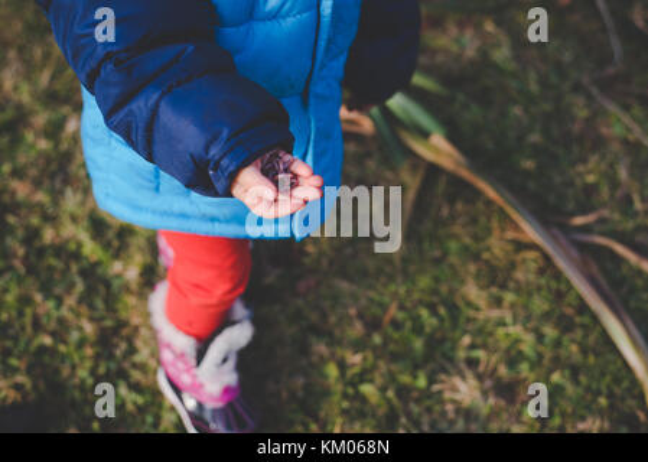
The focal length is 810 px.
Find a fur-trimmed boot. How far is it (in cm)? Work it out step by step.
Position in the image: (204, 370)
Opposite edges: (166, 282), (227, 432)
Apparent size = √((227 − 166)² + (432 − 282)²) = 162 px
Physical size ≈ 18.0 cm
Distance from the camera = focal length × physical size ÷ apparent size = 810 × 18.0 ÷ 162 = 90.0 cm
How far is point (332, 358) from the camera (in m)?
0.984
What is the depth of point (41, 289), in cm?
99.1
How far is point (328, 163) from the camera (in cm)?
76.9
